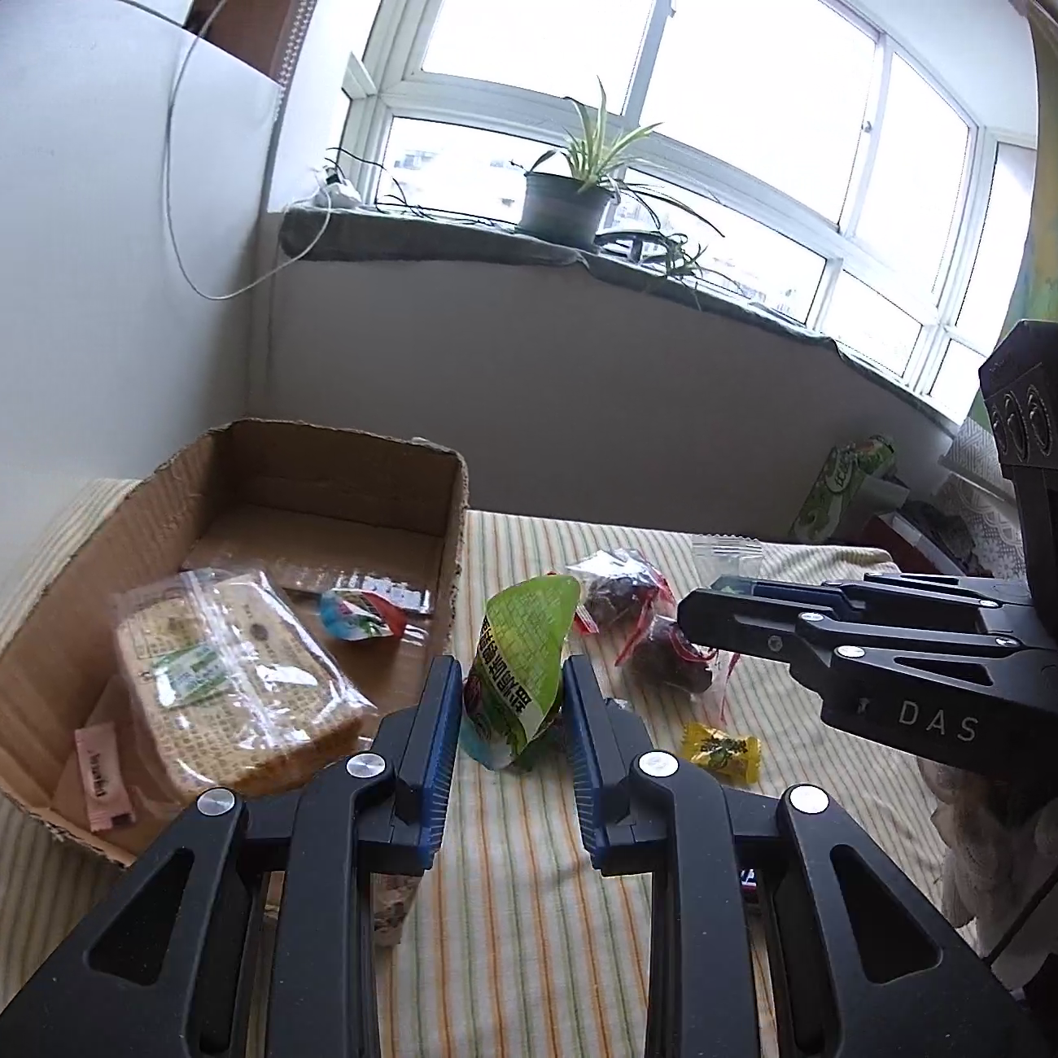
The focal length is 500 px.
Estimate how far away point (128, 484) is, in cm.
29.6
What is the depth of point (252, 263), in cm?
56.6
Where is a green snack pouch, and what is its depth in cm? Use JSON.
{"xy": [522, 668], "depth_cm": 10.5}
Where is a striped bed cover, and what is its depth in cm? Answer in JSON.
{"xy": [522, 896], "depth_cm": 15.9}
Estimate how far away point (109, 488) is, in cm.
28.7
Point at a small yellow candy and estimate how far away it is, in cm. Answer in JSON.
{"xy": [721, 749], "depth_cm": 23.1}
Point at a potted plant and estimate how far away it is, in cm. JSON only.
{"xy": [570, 196], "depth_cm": 63.1}
